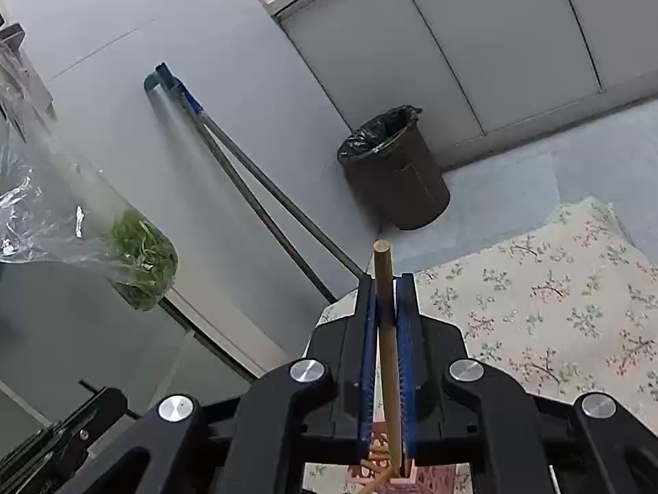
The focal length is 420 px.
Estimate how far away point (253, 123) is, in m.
1.022
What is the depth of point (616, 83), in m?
1.137
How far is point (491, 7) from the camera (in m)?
1.091
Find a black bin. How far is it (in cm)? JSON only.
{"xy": [385, 157], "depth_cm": 115.8}
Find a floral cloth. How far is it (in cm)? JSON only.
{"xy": [563, 305], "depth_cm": 49.5}
